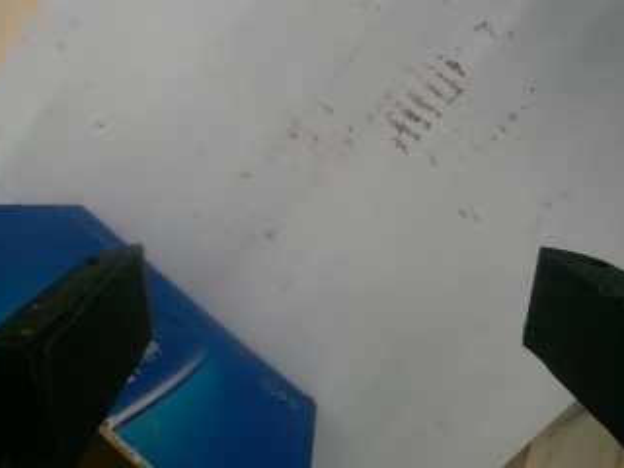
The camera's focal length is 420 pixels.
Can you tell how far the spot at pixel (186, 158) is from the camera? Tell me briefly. The spot at pixel (186, 158) sits 0.323 m from the camera.
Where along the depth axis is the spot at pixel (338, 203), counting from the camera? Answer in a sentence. Relative to the camera, the spot at pixel (338, 203) sits at a depth of 0.322 m.
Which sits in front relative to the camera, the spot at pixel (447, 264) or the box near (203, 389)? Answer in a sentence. In this photo, of the spot at pixel (447, 264) and the box near (203, 389), the one closer to the camera is the box near (203, 389).
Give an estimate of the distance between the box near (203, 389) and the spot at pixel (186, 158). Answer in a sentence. The estimated distance from the spot at pixel (186, 158) to the box near (203, 389) is 0.172 m.
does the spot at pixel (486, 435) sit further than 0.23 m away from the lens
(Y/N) Y
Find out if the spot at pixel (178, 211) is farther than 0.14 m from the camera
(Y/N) Y
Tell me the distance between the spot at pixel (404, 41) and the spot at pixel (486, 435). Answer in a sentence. The straight-line distance between the spot at pixel (404, 41) and the spot at pixel (486, 435) is 0.309 m.
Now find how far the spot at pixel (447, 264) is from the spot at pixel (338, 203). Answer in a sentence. The straight-line distance between the spot at pixel (338, 203) and the spot at pixel (447, 264) is 0.094 m.
